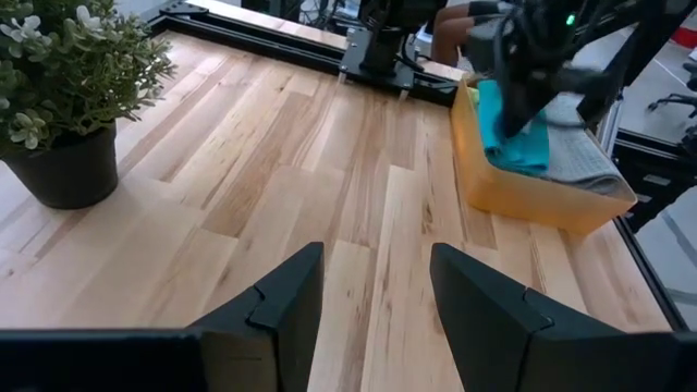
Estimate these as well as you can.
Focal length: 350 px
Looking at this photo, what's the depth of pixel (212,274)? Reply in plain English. Pixel (212,274) lies at roughly 11.9 inches from the camera.
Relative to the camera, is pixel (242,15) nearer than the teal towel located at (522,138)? No.
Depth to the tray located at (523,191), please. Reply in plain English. Along the camera's viewing axis, the tray located at (523,191) is 16.0 inches out.
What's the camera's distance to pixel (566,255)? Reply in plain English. From the viewpoint of this photo, pixel (566,255) is 16.3 inches away.
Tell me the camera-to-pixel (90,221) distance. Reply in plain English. The camera is separated from pixel (90,221) by 12.3 inches.
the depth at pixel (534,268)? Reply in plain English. Looking through the camera, pixel (534,268) is about 15.3 inches away.
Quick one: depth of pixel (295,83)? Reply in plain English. Seen from the camera, pixel (295,83) lies at a depth of 22.6 inches.
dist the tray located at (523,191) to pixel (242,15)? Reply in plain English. The tray located at (523,191) and pixel (242,15) are 24.1 inches apart.
